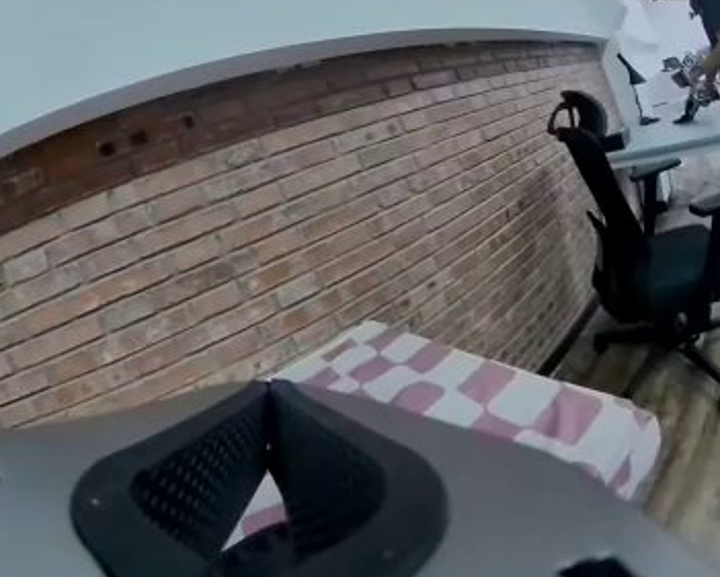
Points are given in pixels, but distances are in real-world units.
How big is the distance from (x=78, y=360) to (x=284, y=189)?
606mm

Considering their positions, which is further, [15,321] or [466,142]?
[466,142]

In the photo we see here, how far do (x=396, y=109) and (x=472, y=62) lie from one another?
0.499 metres

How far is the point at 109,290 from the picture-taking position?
0.508 m

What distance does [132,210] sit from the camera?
1.677 feet

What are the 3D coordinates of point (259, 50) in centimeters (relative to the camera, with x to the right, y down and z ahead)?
(-18.1, -47.8, 48.5)

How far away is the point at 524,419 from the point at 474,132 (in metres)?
0.956

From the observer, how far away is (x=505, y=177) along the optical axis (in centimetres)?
110.7

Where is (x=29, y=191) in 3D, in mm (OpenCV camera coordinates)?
(-669, -174, 384)

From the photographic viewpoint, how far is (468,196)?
100.1 centimetres

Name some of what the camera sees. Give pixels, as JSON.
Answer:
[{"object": "black office chair", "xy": [655, 255]}]

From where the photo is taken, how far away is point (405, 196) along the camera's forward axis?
2.837 feet

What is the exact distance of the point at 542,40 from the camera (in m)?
1.220

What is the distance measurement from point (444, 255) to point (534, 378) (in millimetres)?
561

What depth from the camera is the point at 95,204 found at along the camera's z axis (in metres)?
0.468

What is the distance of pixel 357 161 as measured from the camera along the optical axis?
77.6 centimetres

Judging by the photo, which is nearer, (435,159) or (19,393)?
(19,393)

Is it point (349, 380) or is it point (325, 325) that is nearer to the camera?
point (349, 380)
